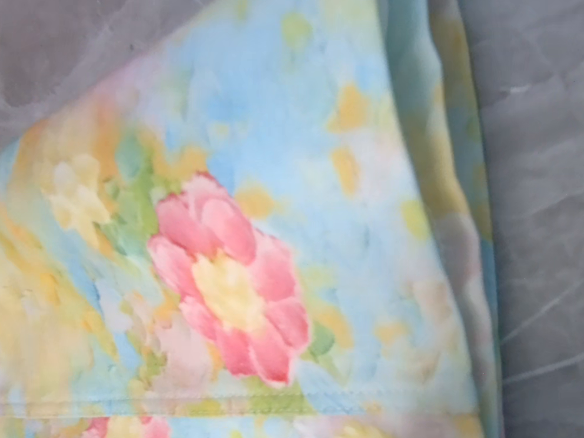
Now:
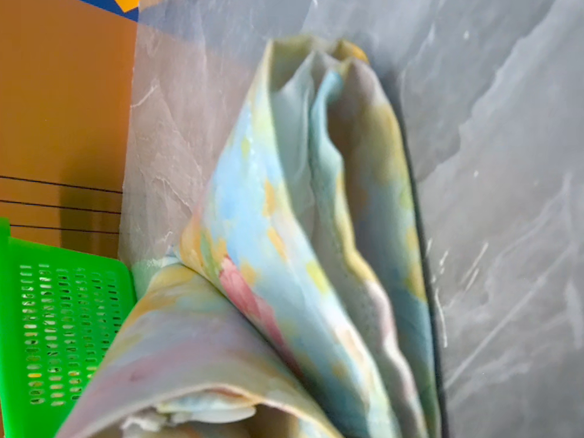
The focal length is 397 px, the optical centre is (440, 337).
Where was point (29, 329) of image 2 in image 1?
out of view
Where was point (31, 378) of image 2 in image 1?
out of view
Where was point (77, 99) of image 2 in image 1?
out of view
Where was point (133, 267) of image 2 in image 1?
out of view
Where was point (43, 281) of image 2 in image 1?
out of view
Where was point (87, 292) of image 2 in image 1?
out of view
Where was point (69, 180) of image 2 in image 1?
out of view
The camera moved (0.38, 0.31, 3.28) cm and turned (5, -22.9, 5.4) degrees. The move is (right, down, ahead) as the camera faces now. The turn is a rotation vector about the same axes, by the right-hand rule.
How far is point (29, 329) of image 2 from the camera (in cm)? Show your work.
Same point in image 1: out of view, so can't triangulate
Depth by eye ≈ 33.7 cm
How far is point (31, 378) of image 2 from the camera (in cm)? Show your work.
Same point in image 1: out of view, so can't triangulate
Depth by eye ≈ 32.2 cm
